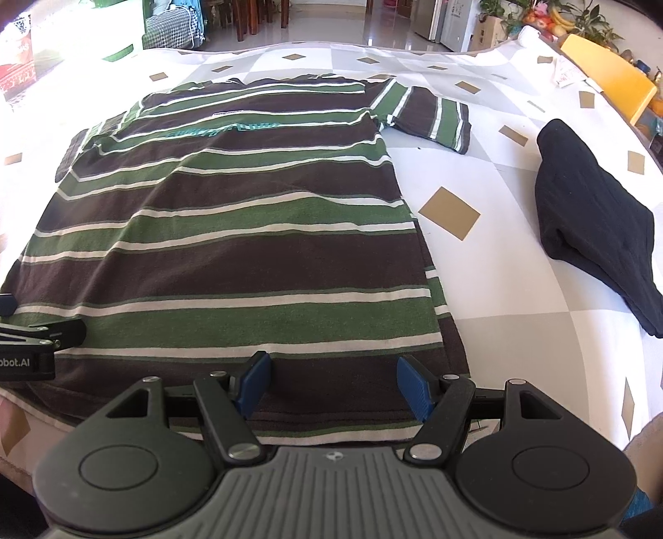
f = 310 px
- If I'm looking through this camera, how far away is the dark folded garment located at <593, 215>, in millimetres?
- Roughly 229 millimetres from the viewpoint.
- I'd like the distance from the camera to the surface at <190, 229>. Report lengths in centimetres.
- The depth is 20.7 centimetres.
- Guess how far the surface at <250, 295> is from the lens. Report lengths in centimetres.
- Estimated at 17.9 centimetres.
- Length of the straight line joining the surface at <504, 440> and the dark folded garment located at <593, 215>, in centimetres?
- Approximately 31.0 centimetres.
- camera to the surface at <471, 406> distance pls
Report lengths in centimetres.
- Estimated at 8.2 centimetres.
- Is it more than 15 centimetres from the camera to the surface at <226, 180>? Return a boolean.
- true
